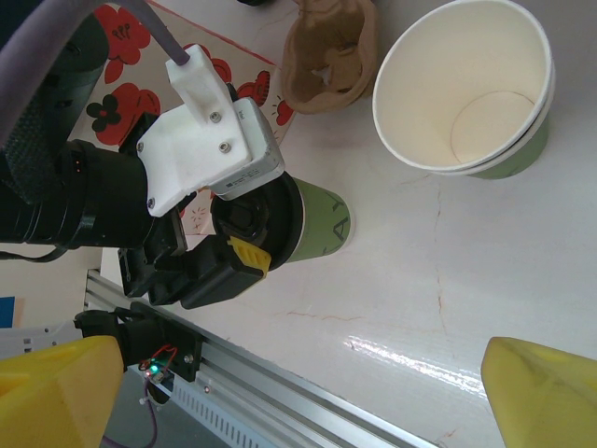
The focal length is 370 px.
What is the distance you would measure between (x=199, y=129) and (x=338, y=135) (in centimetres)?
21.9

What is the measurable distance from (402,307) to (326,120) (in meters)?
0.208

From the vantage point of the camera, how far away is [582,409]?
0.063 m

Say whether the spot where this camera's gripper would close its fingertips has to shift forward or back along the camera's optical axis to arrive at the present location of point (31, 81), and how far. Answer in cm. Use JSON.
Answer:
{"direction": "back", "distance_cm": 2.1}

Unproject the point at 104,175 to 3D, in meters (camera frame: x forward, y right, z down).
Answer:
(0.187, -0.099, -0.025)

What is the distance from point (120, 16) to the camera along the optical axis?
10.07 inches

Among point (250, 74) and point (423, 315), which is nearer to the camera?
point (423, 315)

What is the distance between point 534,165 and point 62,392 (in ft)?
1.007

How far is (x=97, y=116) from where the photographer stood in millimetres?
278

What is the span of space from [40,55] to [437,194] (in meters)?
0.297

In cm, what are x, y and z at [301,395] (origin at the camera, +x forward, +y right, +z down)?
(39.9, 0.6, 18.7)

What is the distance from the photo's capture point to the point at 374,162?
35.6 centimetres

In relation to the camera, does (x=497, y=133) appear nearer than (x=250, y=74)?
Yes

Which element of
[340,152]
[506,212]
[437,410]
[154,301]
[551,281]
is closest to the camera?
[154,301]

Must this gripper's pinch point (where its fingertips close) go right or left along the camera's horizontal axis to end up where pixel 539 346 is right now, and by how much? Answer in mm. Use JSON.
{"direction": "right", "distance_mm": 55}

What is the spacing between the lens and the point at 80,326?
46.6cm

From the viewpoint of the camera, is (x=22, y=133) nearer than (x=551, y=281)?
Yes

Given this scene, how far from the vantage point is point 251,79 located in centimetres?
35.9

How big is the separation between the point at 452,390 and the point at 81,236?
29.4 centimetres

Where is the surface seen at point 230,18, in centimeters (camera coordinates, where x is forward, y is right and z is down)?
(51.1, -9.2, -28.9)

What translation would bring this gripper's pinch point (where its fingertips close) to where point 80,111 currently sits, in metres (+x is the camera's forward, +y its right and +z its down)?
(0.041, -0.082, -0.075)

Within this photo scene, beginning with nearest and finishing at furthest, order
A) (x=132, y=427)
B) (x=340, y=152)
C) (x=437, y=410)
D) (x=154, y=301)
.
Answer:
(x=154, y=301), (x=437, y=410), (x=340, y=152), (x=132, y=427)

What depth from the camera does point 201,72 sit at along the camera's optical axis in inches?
6.83

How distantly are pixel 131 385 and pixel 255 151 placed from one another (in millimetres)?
624

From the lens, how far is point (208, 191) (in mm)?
407

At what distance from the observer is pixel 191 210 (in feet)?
1.334

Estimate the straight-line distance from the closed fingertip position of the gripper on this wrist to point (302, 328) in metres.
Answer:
0.319
